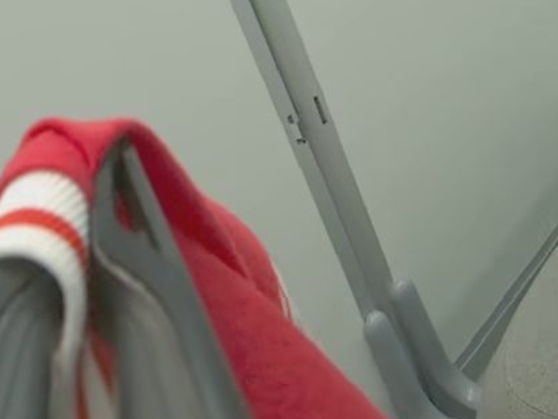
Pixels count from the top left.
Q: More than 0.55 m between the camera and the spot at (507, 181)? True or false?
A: True
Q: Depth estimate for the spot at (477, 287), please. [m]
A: The spot at (477, 287) is at a depth of 1.053 m.
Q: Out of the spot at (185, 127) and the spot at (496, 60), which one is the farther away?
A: Comparing how far the spot at (185, 127) and the spot at (496, 60) are from the camera, the farther is the spot at (496, 60).
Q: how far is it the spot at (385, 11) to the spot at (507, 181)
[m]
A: The segment joining the spot at (385, 11) and the spot at (507, 181) has a length of 0.354 m.
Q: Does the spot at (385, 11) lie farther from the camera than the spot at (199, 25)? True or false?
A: True
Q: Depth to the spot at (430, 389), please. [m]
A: The depth at the spot at (430, 389) is 0.952 m.
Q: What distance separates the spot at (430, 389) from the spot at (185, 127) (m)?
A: From the spot at (430, 389) to the spot at (185, 127) it is 0.493 m.
